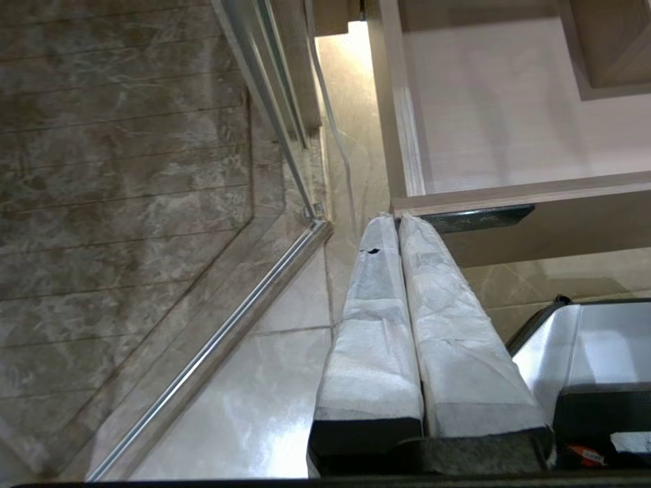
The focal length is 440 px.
Prompt: I'd like to know which is nearer the camera: the spot at pixel column 544, row 198 or the spot at pixel column 581, row 265.
Response: The spot at pixel column 544, row 198.

Prompt: From the viewpoint of this shot, is the spot at pixel column 150, row 110 under 26 inches away?
Response: Nope.

Prompt: In this photo, does the spot at pixel column 95, row 230 lie less than 42 inches from the point the shot was taken from?
Response: Yep.

Prompt: need distance the spot at pixel column 581, row 265 to the spot at pixel column 150, row 110
Response: Approximately 32.5 inches.

Prompt: the spot at pixel column 308, row 407 vs the spot at pixel column 404, row 154, which is further away
Response: The spot at pixel column 308, row 407.

Prompt: Could you work out the distance between the spot at pixel column 404, row 154 and the spot at pixel column 308, row 407?
Response: Approximately 18.2 inches.

Prompt: Is the spot at pixel column 451, row 107 more distant from the camera than 36 inches?
Response: Nope.

Prompt: How far is the spot at pixel column 451, row 107 to the spot at pixel column 544, row 198?
Response: Approximately 11.1 inches.

